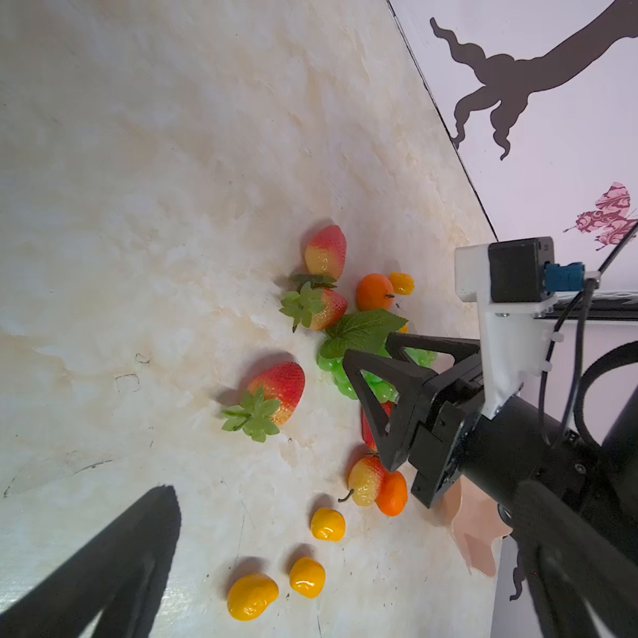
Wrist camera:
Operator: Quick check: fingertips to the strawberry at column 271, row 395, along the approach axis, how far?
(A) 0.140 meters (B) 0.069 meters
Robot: (A) 0.140 meters
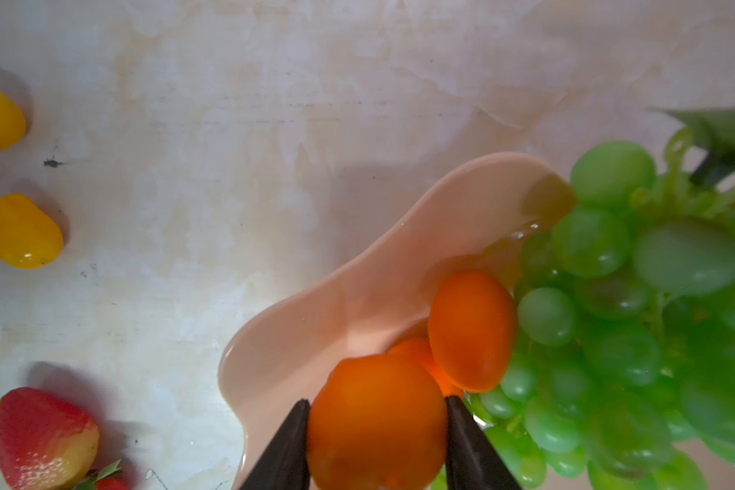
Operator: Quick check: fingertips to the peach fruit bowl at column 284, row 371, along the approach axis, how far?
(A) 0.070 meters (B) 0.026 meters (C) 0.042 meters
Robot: (B) 0.026 meters
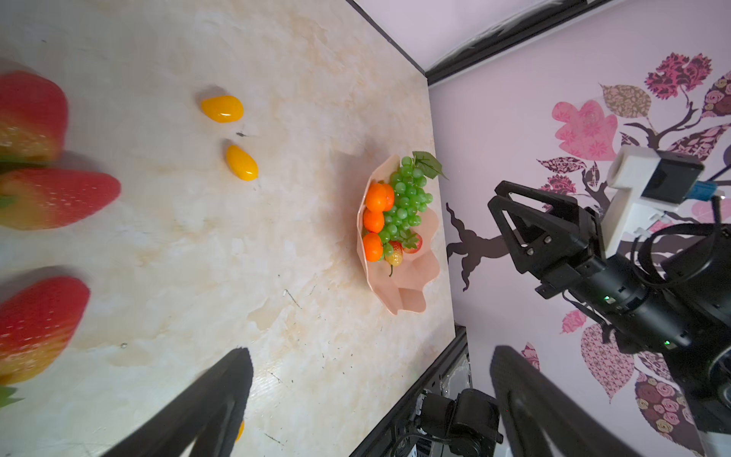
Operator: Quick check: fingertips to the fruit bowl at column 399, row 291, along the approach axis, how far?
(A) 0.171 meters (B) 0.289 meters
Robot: (B) 0.289 meters
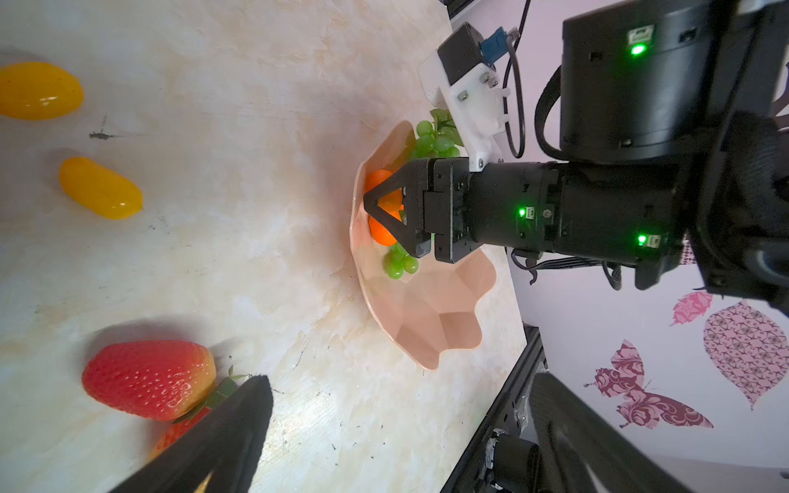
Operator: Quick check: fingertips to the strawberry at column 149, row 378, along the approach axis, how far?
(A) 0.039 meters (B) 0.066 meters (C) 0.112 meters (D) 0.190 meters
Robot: (A) 0.039 meters
